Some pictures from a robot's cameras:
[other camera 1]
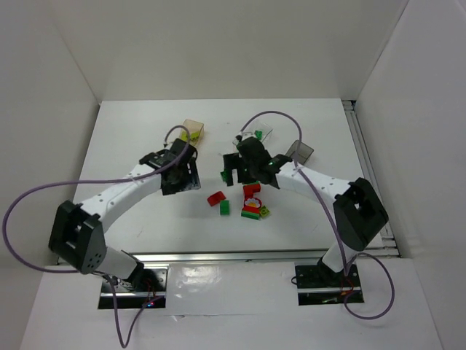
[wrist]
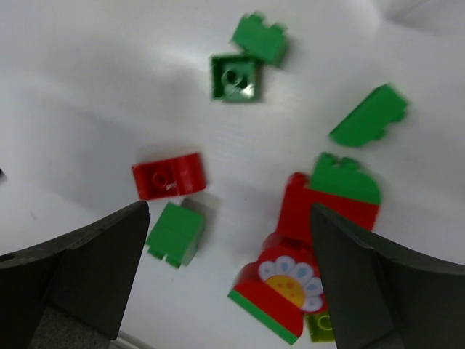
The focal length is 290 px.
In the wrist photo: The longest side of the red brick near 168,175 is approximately fifty-nine millimetres.
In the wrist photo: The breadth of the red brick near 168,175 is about thirty-one millimetres.
